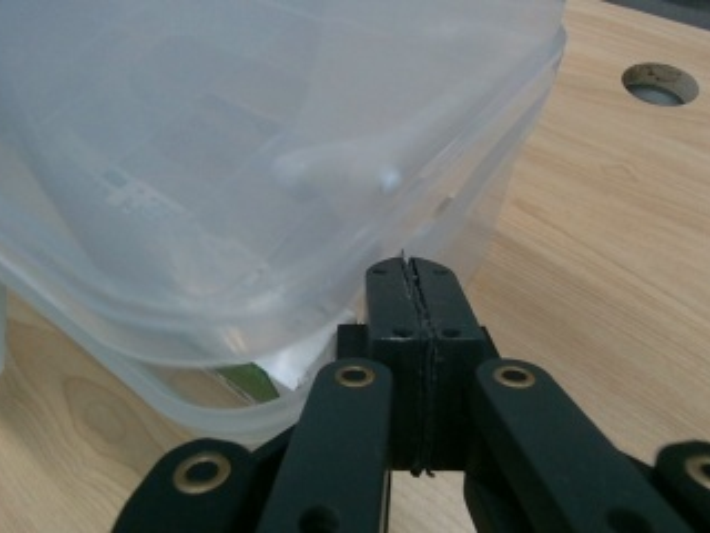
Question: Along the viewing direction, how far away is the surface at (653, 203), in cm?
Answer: Depth: 27.1 centimetres.

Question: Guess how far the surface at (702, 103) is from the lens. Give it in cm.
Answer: Around 31.7 centimetres.

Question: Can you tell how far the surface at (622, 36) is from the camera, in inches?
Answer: Its depth is about 14.4 inches.

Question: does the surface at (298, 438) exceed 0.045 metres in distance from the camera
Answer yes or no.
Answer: Yes

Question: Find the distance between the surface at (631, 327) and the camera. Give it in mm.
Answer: Estimated at 228 millimetres.

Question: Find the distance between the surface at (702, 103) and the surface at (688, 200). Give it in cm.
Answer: 9.6 centimetres or so.

